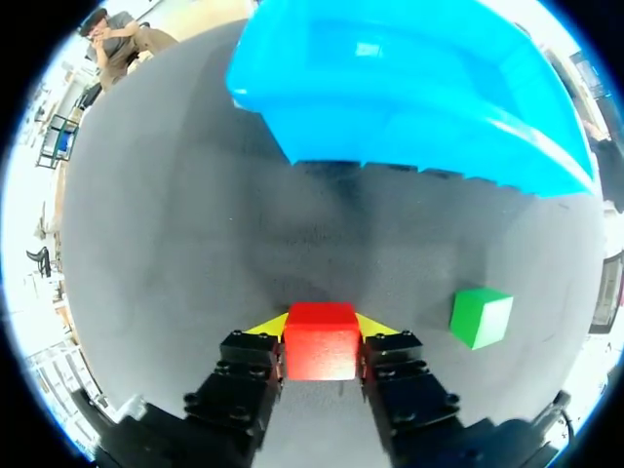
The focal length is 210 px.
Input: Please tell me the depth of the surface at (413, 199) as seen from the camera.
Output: 104 mm, roughly.
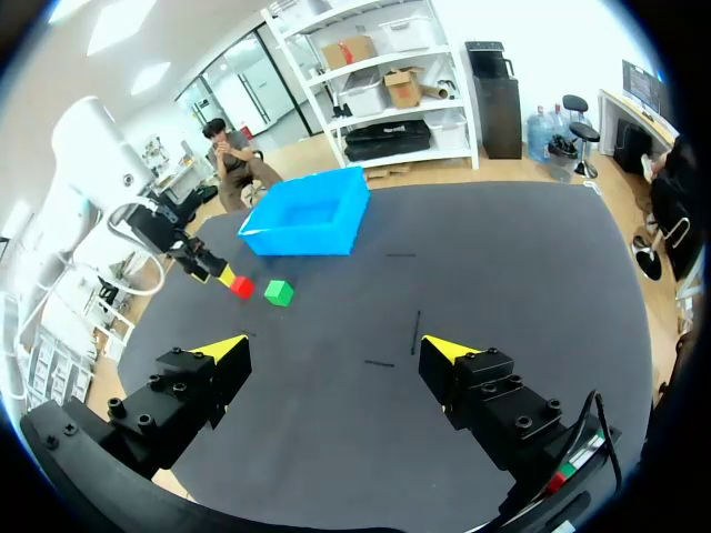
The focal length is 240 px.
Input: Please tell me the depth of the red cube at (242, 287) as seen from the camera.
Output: 403 mm, roughly.
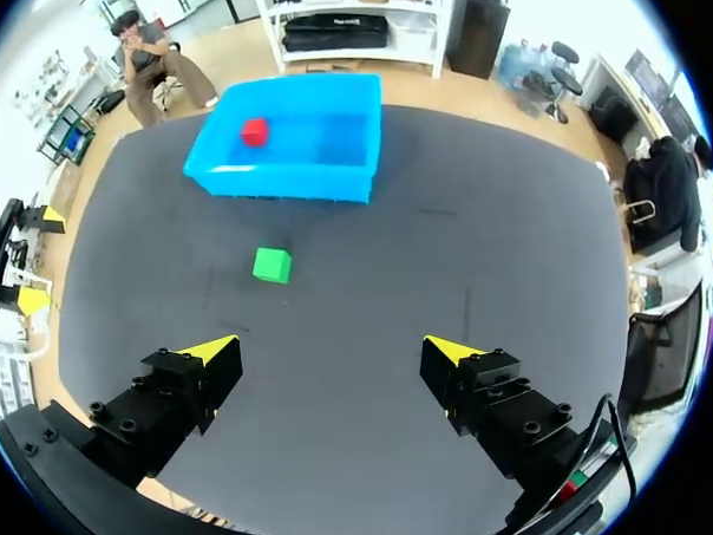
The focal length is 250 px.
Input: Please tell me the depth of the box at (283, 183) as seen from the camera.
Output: 254 mm, roughly.
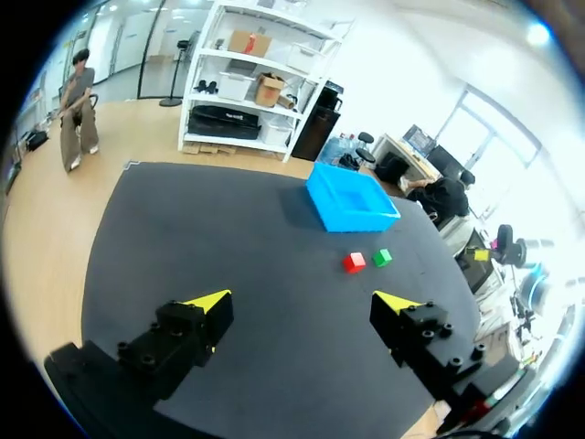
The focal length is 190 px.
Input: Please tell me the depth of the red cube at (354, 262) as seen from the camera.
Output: 354 mm, roughly.
